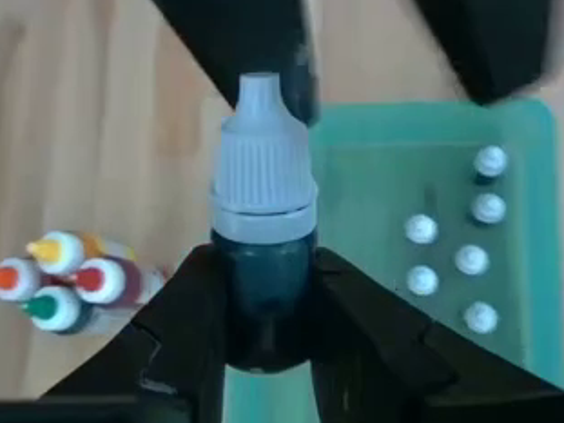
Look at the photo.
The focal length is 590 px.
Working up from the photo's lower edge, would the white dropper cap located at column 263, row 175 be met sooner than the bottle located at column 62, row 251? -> no
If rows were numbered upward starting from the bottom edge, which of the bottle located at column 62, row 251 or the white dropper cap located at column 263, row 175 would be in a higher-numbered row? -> the white dropper cap
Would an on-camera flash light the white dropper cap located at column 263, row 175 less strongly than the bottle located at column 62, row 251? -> no
